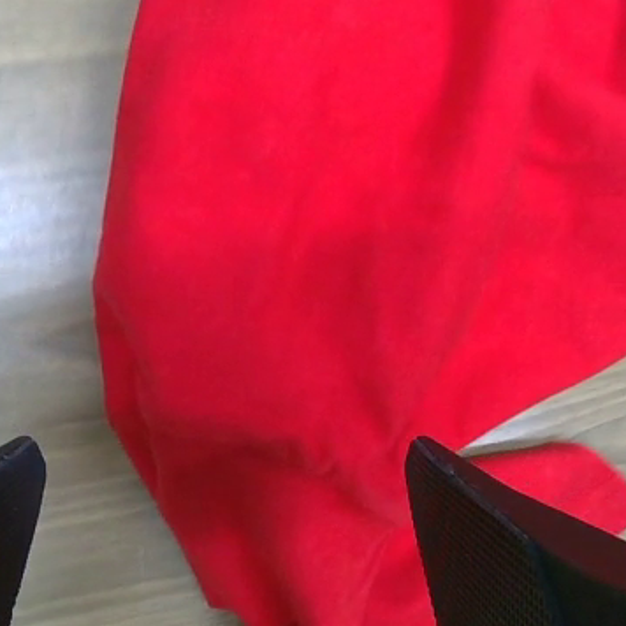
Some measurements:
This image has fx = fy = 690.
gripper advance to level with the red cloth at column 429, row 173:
8.5 centimeters.
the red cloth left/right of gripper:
Right.
